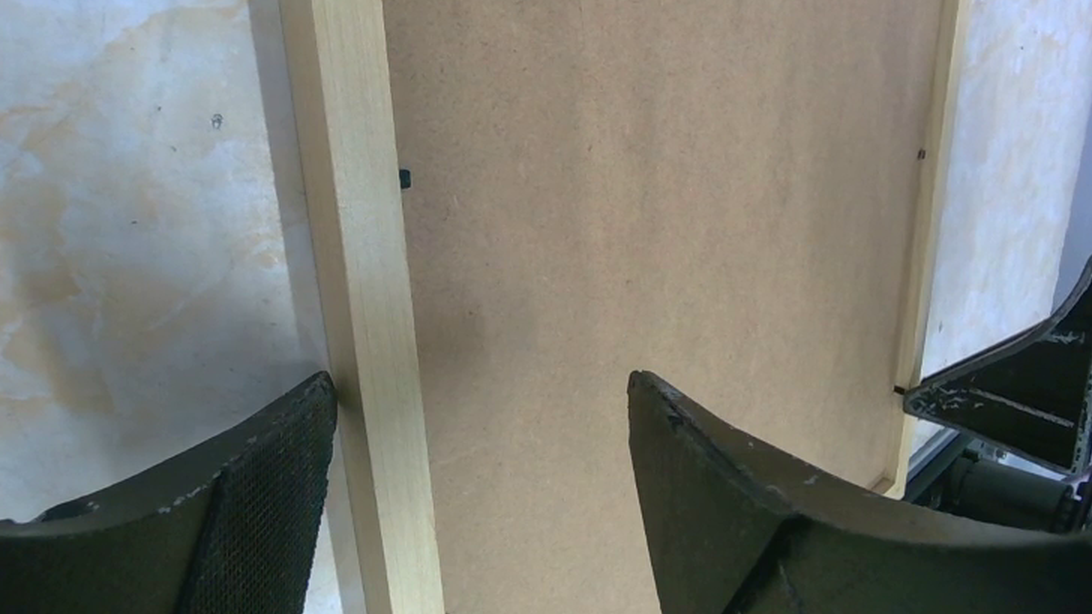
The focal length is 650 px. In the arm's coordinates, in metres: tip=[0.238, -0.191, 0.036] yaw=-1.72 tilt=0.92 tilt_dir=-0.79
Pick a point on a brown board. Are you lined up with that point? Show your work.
Brown board: at (663, 98)
Going straight down, the gripper lands at: (437, 371)
Offset right in the image ≈ 0.080 m
Offset up in the image ≈ 0.072 m
Image right, in the arm's axes = (cos(yaw), sin(yaw)) = (cos(-1.72), sin(-1.72)) = (-0.149, -0.989)
Image up, in the arm's axes = (-sin(yaw), cos(yaw)) = (0.989, -0.149)
Move = offset right × image right + offset up × image up = 0.080 × (-0.149, -0.989) + 0.072 × (0.989, -0.149) = (0.059, -0.090) m
Target = tip + move = (0.238, -0.191) + (0.059, -0.090) = (0.297, -0.281) m
Distance to move = √(0.059² + (-0.090)²) = 0.108 m
Lined up (within 0.02 m)? 0.108 ≥ 0.02, so no
